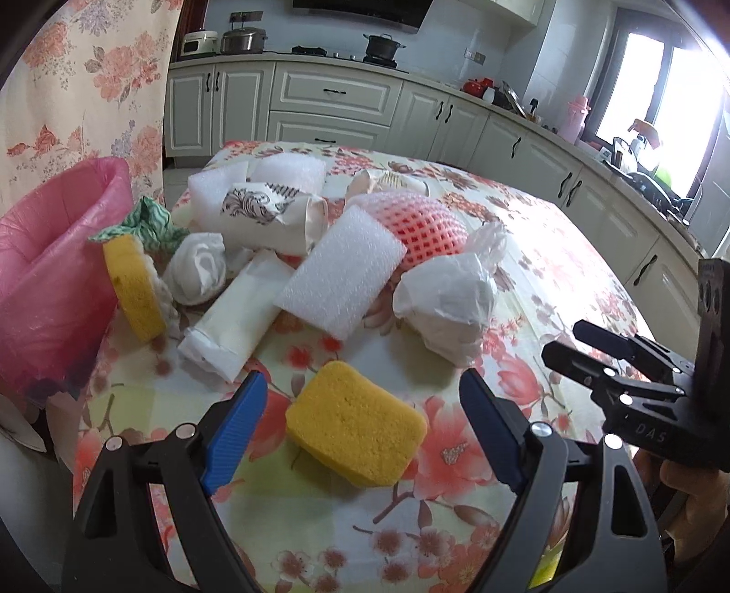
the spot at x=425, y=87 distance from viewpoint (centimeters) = 127.3
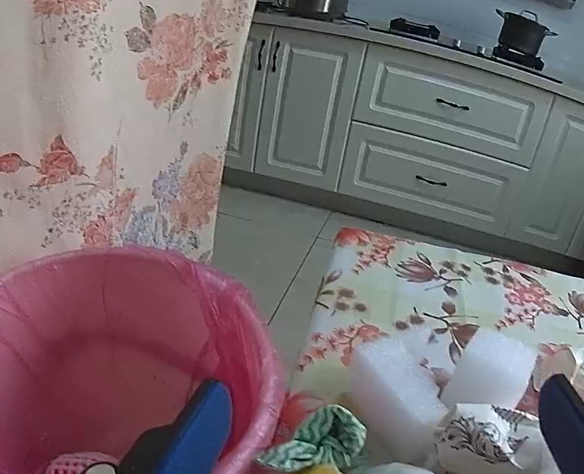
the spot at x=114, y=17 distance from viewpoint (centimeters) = 36.4
